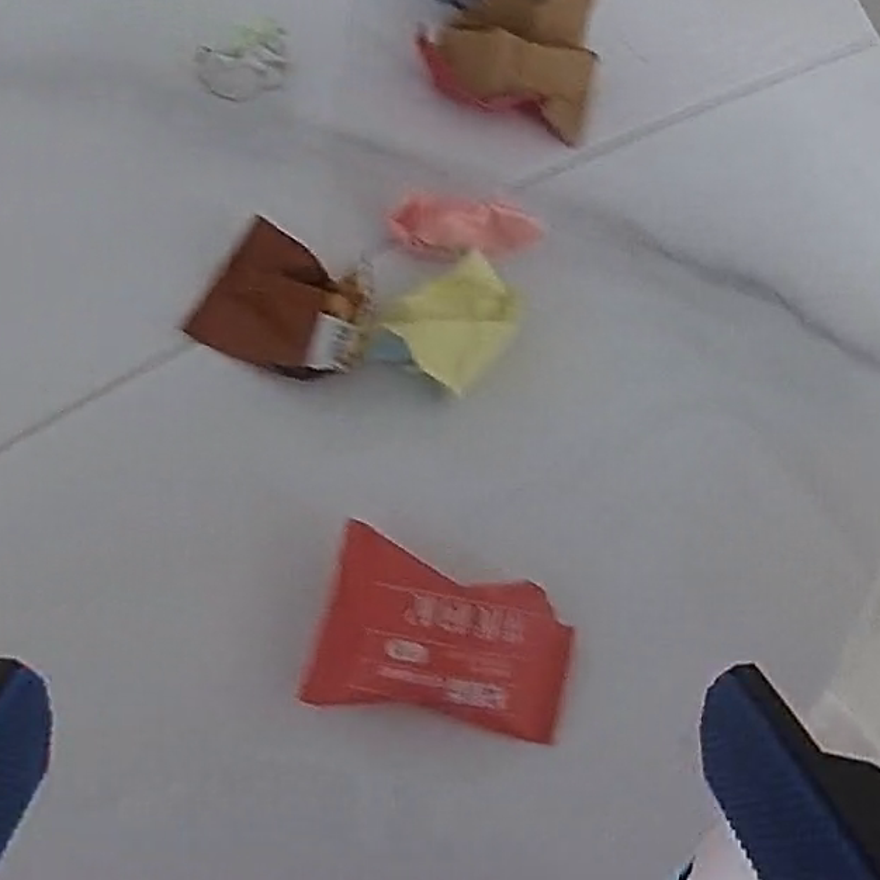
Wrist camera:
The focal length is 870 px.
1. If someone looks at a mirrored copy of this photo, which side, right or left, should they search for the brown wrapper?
Right
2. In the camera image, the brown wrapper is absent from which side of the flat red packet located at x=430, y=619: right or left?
Right
